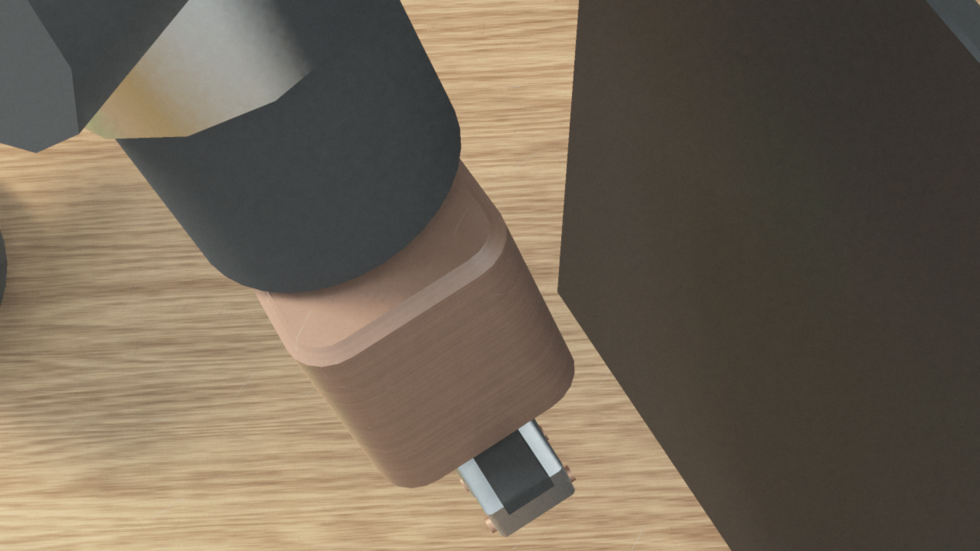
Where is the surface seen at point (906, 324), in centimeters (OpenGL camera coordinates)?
(9.5, -1.1, -38.1)

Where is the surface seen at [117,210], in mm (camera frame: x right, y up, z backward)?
(-183, 32, -818)

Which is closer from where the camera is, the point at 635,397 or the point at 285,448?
the point at 635,397

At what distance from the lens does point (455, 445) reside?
39.5cm

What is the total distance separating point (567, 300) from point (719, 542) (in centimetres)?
17.0

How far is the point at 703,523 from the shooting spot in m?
0.746

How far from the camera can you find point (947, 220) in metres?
0.341

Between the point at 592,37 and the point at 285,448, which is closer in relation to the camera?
the point at 592,37

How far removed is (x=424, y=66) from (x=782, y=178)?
101 millimetres

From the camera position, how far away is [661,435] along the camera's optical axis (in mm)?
607

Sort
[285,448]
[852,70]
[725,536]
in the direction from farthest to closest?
[285,448]
[725,536]
[852,70]

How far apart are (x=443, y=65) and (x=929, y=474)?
490 millimetres

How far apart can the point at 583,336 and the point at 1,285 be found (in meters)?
0.276

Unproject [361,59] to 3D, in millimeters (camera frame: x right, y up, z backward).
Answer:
(-25, 42, -326)

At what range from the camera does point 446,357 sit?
371 mm

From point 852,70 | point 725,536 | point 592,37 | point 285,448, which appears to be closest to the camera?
point 852,70

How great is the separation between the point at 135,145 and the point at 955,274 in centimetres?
17.1

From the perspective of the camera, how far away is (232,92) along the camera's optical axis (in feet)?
0.995

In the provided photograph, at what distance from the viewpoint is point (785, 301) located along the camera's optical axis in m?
0.439

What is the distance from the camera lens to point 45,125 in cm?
27.1

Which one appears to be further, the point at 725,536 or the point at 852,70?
the point at 725,536

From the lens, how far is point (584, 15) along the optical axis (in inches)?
18.63

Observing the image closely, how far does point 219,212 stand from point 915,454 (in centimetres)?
18.4
